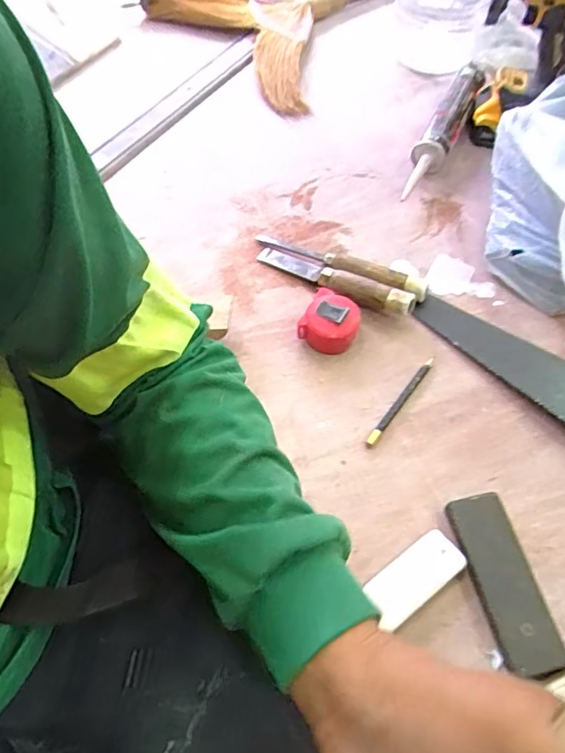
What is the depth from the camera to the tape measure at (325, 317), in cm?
61.1
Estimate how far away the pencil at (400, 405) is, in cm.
57.8
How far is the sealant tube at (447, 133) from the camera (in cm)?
79.9
